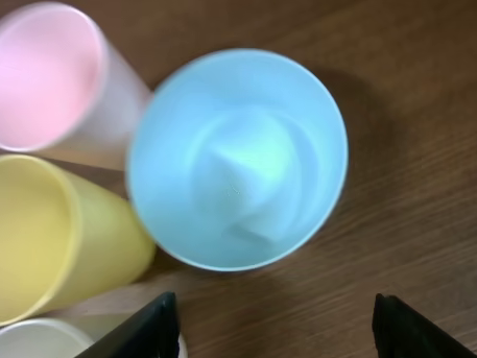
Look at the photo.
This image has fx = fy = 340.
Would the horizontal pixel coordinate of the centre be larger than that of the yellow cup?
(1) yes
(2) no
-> (1)
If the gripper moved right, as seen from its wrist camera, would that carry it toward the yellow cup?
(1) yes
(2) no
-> (2)
